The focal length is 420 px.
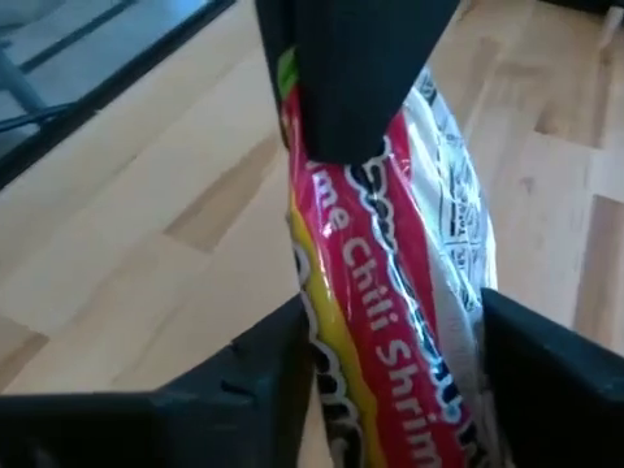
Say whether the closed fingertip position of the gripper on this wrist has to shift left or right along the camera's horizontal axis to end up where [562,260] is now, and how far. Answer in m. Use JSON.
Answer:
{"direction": "right", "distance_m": 0.110}

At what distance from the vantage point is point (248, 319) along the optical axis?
20.6 cm

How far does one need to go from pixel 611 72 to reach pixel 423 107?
309 millimetres

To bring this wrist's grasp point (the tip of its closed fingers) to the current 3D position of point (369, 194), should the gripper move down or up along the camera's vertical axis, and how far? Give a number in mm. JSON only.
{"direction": "up", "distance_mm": 26}

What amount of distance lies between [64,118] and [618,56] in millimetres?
410

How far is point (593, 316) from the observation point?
191mm

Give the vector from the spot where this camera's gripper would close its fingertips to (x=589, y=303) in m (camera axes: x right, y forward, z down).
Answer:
(0.115, 0.088, 0.016)

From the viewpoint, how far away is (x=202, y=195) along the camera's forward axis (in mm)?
252

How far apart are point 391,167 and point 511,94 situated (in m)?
0.264

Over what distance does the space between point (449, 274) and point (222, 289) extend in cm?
15.6

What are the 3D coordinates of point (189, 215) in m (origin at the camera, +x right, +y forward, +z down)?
(-0.068, 0.244, -0.011)

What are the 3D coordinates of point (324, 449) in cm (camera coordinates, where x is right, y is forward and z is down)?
(0.5, 17.0, 8.7)

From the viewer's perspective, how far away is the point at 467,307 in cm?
8.1

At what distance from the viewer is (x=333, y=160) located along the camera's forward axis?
0.073 m

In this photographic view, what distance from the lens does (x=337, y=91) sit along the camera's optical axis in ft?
0.220

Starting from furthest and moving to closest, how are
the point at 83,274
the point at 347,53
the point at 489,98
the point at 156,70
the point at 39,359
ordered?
the point at 156,70 → the point at 489,98 → the point at 83,274 → the point at 39,359 → the point at 347,53

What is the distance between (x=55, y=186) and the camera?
0.263 m

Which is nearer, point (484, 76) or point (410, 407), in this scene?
point (410, 407)

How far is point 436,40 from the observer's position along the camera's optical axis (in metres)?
0.068

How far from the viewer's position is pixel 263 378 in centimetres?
6.4

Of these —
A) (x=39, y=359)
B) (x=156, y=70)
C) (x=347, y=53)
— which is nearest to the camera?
(x=347, y=53)

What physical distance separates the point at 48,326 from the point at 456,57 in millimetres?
315

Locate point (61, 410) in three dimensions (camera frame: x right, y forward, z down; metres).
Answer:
(-0.021, 0.037, 0.015)

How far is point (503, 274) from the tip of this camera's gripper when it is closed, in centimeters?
12.6

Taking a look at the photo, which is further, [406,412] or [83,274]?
[83,274]

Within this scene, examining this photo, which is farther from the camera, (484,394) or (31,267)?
(31,267)

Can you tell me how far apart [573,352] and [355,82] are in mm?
58
